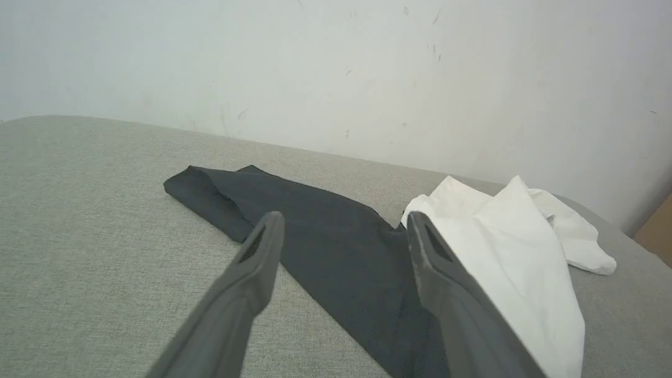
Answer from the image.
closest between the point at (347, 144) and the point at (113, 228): The point at (113, 228).
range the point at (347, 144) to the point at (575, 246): 46.7 centimetres.
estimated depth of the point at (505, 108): 68.6 centimetres.
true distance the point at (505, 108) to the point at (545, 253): 51.8 centimetres.
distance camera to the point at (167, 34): 54.7 centimetres.
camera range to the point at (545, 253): 27.9 centimetres.
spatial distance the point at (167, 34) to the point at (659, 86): 114.5 centimetres.
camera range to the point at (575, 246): 38.7 centimetres.
